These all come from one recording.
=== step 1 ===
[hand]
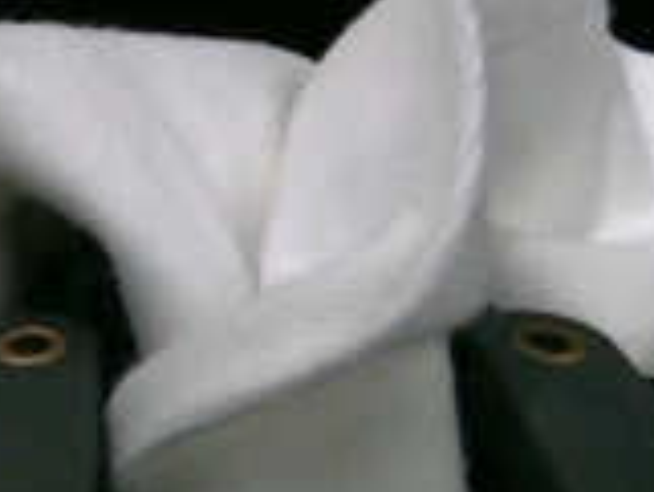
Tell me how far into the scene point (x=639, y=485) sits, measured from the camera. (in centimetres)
Roughly 6.5 centimeters.

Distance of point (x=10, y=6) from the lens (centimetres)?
The camera is 146.3 centimeters from point (x=10, y=6).

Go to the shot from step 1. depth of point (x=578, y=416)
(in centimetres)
It's about 7.2 centimeters away.

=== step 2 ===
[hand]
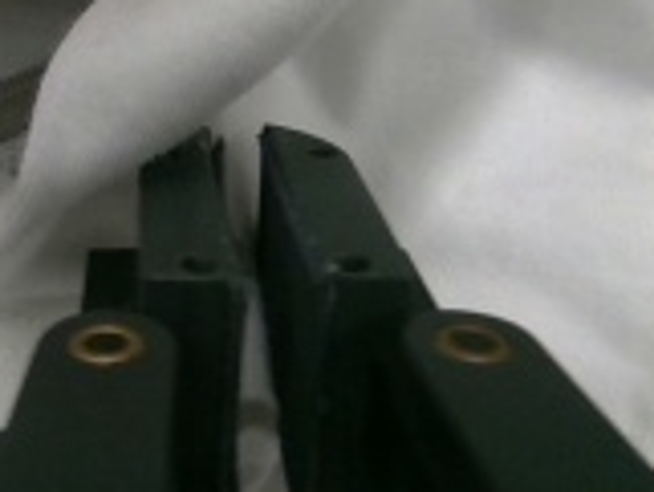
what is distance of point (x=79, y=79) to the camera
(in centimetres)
8.6 centimeters.

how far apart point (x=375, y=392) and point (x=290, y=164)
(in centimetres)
I'd say 2.8 centimeters.

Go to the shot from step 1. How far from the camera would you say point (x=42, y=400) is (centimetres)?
That's 6.6 centimeters.

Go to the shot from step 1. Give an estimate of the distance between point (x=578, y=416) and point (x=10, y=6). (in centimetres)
Just about 156.7 centimeters.

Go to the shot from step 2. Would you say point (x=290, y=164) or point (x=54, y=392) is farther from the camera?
Point (x=290, y=164), it's more distant.

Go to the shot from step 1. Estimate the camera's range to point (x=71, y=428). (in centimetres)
Estimated at 6.4 centimeters.

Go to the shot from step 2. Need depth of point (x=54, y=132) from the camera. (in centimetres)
8.7 centimeters from the camera.

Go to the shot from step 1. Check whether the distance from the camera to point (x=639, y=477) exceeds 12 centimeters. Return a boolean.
false

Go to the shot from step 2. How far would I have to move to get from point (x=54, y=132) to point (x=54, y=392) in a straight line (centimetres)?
Around 3.4 centimeters.

